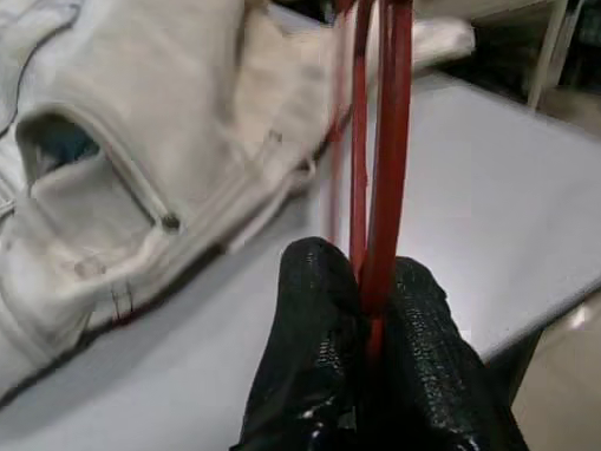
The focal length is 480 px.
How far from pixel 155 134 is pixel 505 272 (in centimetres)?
20.1

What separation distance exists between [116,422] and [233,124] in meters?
0.16

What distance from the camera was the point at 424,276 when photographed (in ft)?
0.26

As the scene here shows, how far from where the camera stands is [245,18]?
13.03 inches

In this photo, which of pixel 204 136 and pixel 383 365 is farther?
pixel 204 136

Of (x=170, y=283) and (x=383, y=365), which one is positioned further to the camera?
(x=170, y=283)

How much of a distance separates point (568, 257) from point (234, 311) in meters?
0.19

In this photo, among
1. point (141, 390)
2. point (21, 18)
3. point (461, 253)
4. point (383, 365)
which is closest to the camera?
point (383, 365)

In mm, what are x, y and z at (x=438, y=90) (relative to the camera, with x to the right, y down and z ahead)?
(132, -128, 452)

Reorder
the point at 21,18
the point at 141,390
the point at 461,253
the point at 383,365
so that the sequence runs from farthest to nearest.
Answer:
the point at 21,18 > the point at 461,253 > the point at 141,390 > the point at 383,365

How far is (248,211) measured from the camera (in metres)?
0.27

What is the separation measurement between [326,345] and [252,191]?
0.21 m

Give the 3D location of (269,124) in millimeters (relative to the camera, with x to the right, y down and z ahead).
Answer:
(-19, -63, 304)

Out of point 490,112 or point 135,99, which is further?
point 490,112

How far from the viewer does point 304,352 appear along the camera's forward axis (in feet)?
0.20

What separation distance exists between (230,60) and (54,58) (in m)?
0.14

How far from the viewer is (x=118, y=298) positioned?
0.723ft

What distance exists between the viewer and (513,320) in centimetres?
23.7

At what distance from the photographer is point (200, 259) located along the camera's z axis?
10.70 inches

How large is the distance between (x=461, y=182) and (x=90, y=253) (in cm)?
23.8

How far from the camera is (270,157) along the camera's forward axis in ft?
0.96

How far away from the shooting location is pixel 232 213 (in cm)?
25.9

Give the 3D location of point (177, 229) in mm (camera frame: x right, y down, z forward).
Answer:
(-60, 2, 238)
